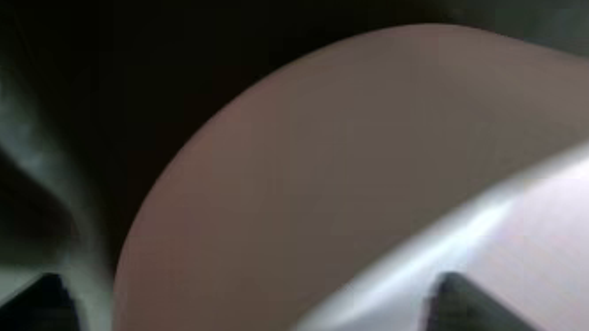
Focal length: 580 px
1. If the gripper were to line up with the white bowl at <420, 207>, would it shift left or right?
right
